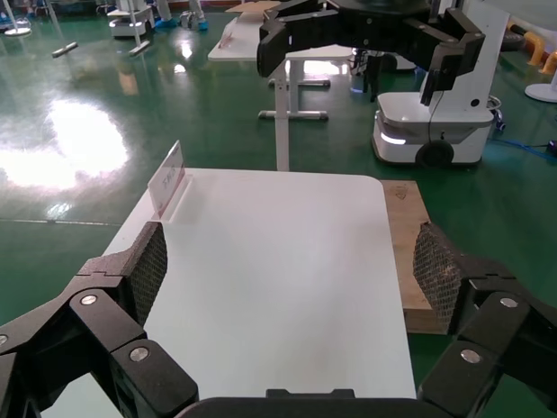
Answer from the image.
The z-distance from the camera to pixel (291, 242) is 0.80 m.
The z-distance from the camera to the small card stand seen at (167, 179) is 0.89 m.
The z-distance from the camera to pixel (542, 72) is 3.86 m.
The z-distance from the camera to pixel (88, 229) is 2.09 m.
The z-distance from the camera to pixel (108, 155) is 2.67 m.
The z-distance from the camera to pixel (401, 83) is 3.84 m.
